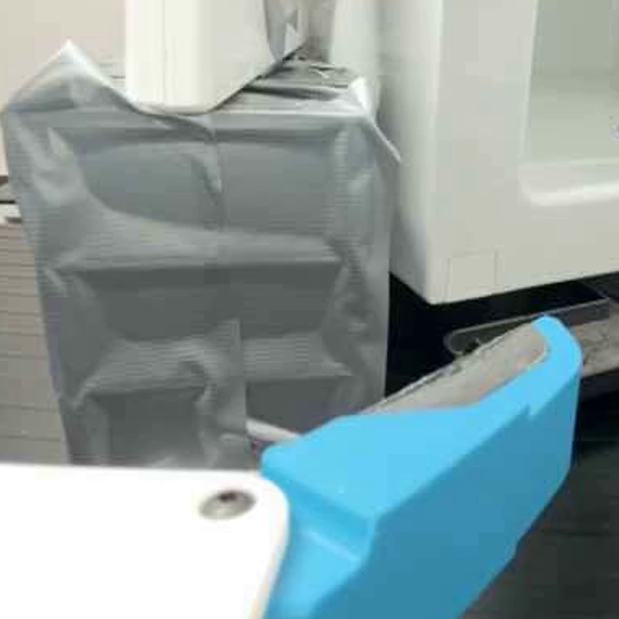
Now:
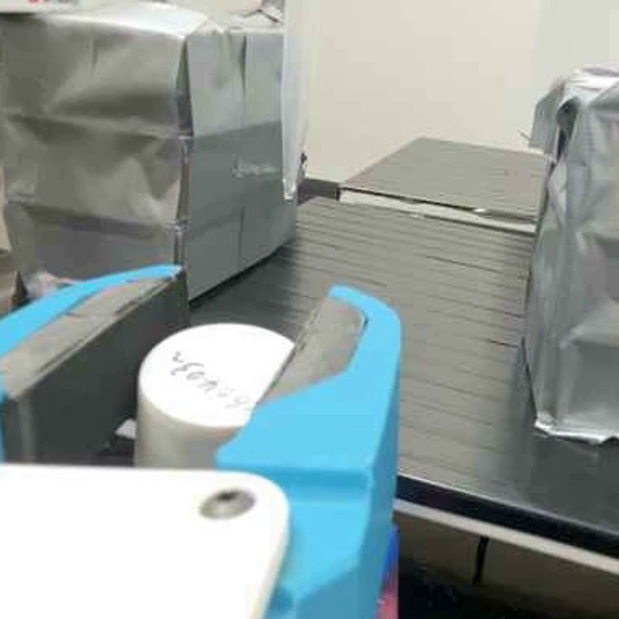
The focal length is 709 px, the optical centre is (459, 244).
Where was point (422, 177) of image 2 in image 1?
hidden
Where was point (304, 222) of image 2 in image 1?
out of view
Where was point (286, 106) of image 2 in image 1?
out of view
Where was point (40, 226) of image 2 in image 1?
out of view
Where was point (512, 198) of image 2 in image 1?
hidden
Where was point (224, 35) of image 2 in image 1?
out of view
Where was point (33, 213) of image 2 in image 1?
out of view
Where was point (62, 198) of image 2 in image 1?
out of view
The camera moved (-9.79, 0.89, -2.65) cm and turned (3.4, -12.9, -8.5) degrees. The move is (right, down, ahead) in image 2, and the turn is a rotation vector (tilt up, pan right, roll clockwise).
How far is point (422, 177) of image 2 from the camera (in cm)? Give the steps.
Match in image 1: hidden, so can't triangulate
Estimated depth ~ 58.9 cm
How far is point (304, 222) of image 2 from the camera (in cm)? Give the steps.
Match in image 1: out of view, so can't triangulate
Estimated depth ~ 42.9 cm
